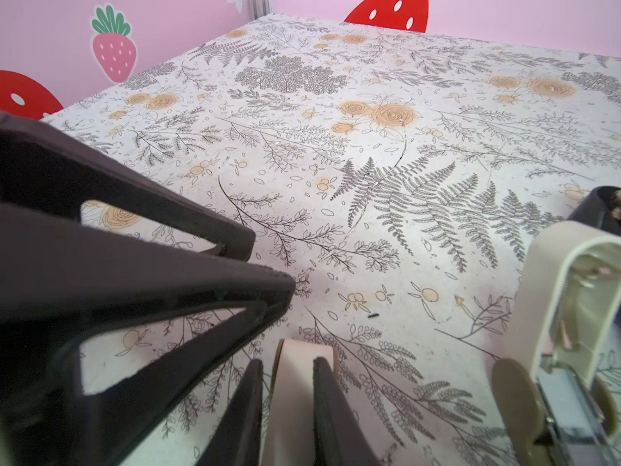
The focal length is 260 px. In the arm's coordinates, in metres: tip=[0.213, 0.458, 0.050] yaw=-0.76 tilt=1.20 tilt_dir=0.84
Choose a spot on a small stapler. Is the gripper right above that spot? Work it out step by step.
Small stapler: pixel (556, 406)
Going straight down, the gripper lands at: (285, 374)
Gap right in the image: about 0.100 m
Gap up in the image: about -0.008 m
Image right, in the arm's axes = (cos(yaw), sin(yaw)) = (cos(-0.76), sin(-0.76)) = (0.725, -0.689)
Image up, in the arm's axes = (-sin(yaw), cos(yaw)) = (0.689, 0.725)
Move = gap right * image right + gap up * image up = 0.100 * (0.725, -0.689) + (-0.008) * (0.689, 0.725) = (0.067, -0.075) m
Goal = tip + move = (0.213, 0.458) + (0.067, -0.075) = (0.280, 0.383) m
Length of the move = sqrt(0.067^2 + (-0.075)^2) = 0.101 m
Lined up (within 0.02 m)? 0.101 >= 0.02, so no
